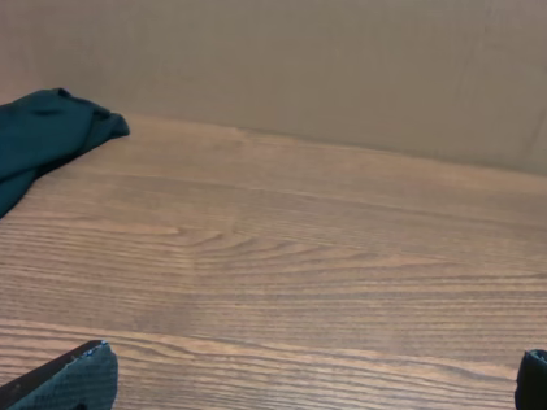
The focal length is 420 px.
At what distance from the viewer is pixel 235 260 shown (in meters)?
0.367

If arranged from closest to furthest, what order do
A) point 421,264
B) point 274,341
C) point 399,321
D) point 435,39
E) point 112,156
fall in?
point 274,341 < point 399,321 < point 421,264 < point 112,156 < point 435,39

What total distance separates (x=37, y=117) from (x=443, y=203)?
1.559 ft

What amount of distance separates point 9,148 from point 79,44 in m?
0.204

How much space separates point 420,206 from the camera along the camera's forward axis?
1.595 ft

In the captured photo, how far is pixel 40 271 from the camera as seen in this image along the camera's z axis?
0.331 meters

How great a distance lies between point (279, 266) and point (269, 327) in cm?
6.9

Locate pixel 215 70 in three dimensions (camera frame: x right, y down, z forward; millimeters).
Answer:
(-76, -178, 576)

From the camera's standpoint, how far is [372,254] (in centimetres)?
39.6

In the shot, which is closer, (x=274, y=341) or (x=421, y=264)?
(x=274, y=341)

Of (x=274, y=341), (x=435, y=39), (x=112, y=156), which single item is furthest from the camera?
(x=435, y=39)

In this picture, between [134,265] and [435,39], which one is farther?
[435,39]

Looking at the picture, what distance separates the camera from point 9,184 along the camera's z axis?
1.306 feet

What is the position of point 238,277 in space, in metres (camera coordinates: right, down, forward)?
(-0.028, 0.059, 0.350)

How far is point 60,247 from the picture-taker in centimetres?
35.7

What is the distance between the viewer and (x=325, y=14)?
0.529m

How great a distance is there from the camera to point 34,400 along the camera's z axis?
2.87 inches

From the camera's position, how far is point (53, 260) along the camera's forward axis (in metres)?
0.344

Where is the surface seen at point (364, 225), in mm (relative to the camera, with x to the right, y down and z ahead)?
(97, 21, 439)

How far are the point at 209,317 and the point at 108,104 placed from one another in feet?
1.362

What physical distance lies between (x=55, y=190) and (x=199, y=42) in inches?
10.28

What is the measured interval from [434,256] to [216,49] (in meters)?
0.378
